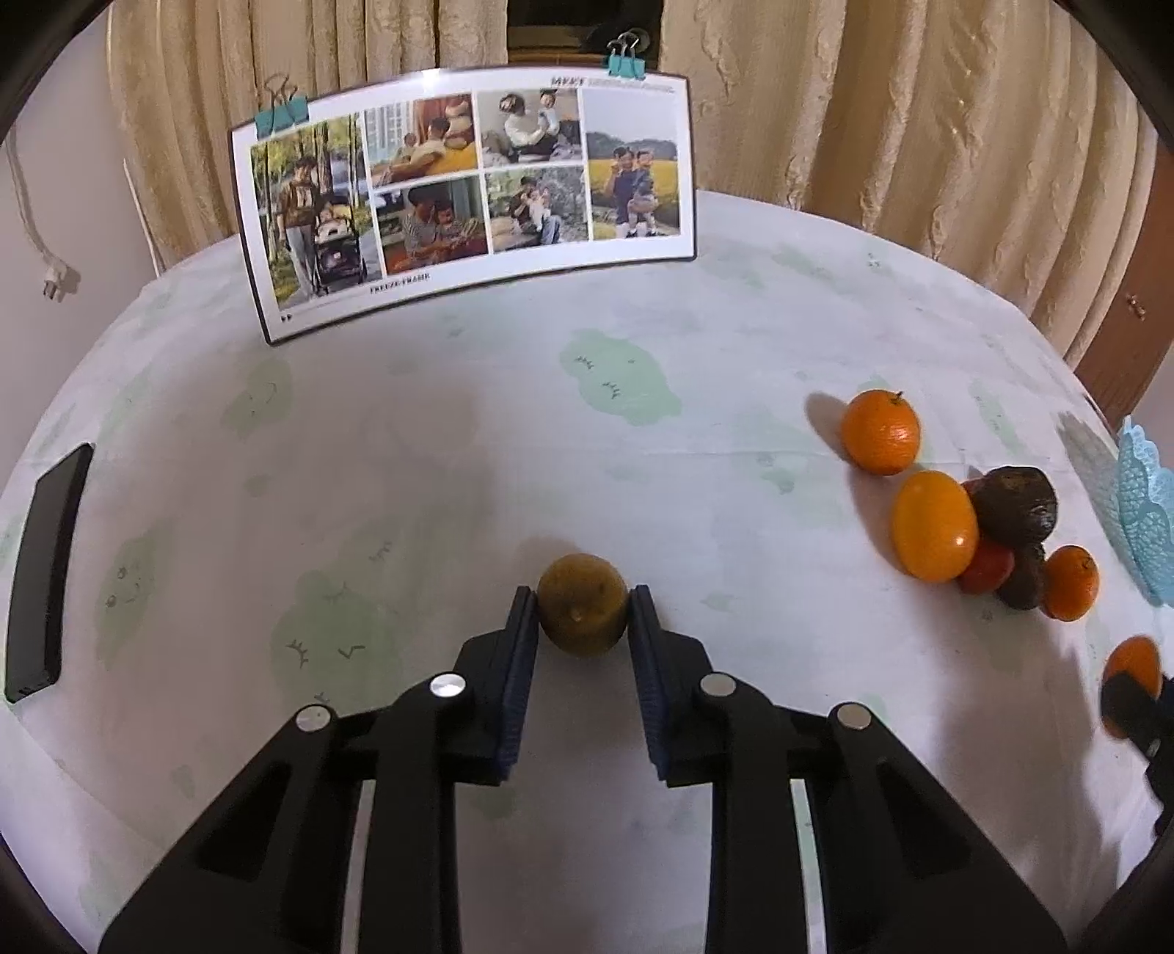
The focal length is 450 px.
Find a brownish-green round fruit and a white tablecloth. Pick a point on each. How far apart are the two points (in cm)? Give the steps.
Brownish-green round fruit: at (584, 613), depth: about 11.2 cm
White tablecloth: at (441, 478), depth: about 16.4 cm
Difference across the image: about 6.4 cm
Depth difference = 16.4 - 11.2 = 5.2 cm
Total distance = sqrt(difference across the image^2 + depth difference^2) = sqrt(6.4^2 + 5.2^2) = 8.2 cm
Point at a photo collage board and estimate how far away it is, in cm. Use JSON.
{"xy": [470, 199], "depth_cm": 22.1}
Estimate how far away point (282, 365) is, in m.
0.21
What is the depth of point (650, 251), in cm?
28.1
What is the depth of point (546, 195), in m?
0.24
